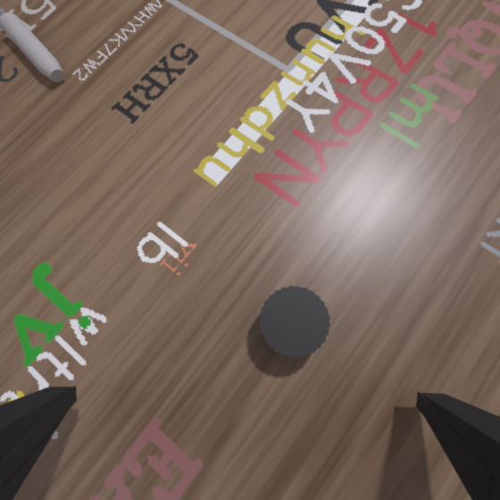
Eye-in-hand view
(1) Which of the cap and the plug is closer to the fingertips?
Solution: cap
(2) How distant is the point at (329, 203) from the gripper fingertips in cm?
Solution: 7.2
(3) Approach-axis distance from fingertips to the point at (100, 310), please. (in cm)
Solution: 2.4
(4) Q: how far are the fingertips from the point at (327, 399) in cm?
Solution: 2.8
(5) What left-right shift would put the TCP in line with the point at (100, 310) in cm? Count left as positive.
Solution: 5.2
